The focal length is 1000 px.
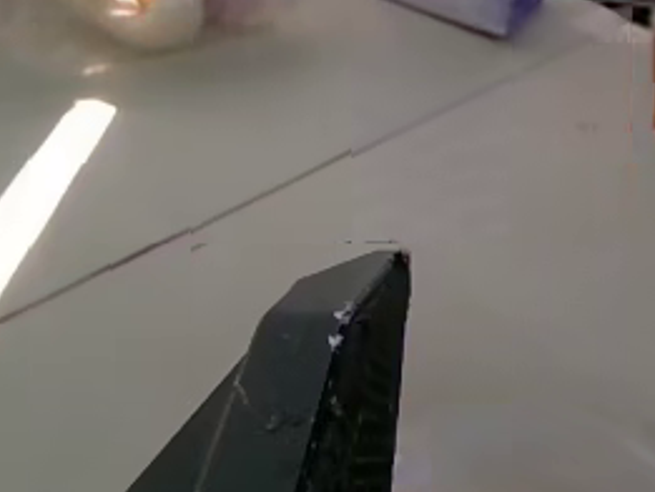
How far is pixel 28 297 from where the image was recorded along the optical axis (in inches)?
14.69

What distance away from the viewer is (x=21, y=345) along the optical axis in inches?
13.97

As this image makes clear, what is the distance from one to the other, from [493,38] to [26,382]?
41.1cm

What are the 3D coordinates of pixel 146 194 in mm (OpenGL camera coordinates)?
(-74, 22, -435)

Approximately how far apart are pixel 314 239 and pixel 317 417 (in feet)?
1.179

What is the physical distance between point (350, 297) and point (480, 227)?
383 millimetres

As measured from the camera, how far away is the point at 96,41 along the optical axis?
0.510m

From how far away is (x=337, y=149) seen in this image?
49.3cm

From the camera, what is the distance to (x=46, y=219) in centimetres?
41.0

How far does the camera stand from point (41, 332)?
14.19 inches

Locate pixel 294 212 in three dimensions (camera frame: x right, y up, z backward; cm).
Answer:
(-1.3, 1.5, -44.4)

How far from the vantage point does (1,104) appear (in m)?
0.468

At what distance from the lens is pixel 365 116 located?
52.5 cm

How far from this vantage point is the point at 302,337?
78 millimetres

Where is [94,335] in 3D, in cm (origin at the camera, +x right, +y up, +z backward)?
(-7.9, -3.0, -36.4)
